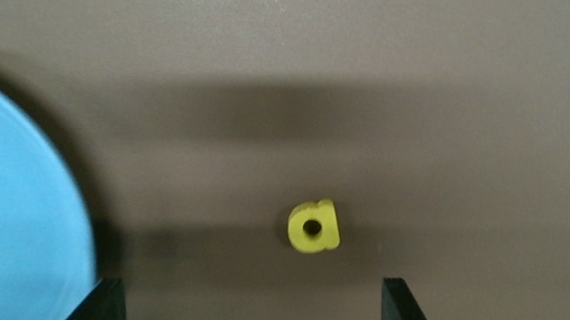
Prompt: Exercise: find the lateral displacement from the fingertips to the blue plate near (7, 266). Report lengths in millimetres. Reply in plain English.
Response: Probably 127 mm left.

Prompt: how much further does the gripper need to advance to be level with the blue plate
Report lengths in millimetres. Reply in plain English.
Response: The blue plate is 50 mm ahead.

